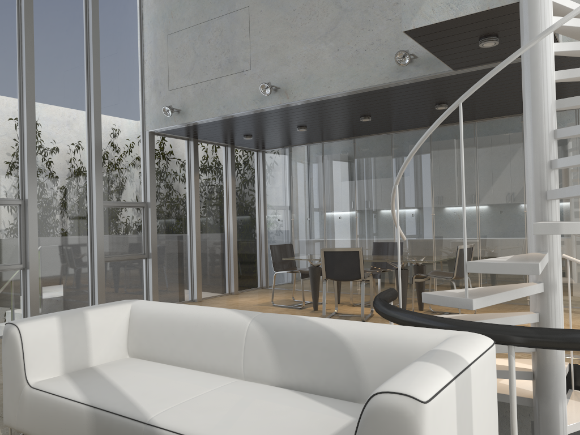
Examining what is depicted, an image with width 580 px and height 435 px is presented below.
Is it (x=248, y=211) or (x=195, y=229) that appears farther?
(x=248, y=211)

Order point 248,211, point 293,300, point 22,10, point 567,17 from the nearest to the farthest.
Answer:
point 567,17, point 22,10, point 293,300, point 248,211

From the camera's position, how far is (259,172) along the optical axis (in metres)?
9.81

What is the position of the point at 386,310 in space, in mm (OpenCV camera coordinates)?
(600, 579, 3141)

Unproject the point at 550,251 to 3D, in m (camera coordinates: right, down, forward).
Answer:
(1.69, 0.22, 3.27)

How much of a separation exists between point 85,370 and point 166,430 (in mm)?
1098

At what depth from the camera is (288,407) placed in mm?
2298

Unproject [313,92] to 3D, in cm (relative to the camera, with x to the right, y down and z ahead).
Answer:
(27, -146, 585)

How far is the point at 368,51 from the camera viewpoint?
544 centimetres

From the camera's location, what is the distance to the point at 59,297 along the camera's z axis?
253 inches

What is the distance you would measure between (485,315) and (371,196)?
17.3 ft

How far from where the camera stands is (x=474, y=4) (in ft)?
11.8

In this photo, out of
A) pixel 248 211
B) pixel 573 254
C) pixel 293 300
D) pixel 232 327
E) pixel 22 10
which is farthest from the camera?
pixel 248 211

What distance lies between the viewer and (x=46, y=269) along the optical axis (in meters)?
6.30

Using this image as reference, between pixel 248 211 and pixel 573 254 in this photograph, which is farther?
pixel 248 211

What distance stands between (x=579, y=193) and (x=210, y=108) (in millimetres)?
5044

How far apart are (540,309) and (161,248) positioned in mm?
5803

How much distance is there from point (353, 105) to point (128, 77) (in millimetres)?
3443

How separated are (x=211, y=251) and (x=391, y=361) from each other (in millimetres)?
6665

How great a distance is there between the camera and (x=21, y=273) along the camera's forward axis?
19.8 ft

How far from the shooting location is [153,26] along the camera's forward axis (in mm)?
7468

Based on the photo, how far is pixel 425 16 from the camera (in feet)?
12.4

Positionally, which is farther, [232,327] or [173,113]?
[173,113]
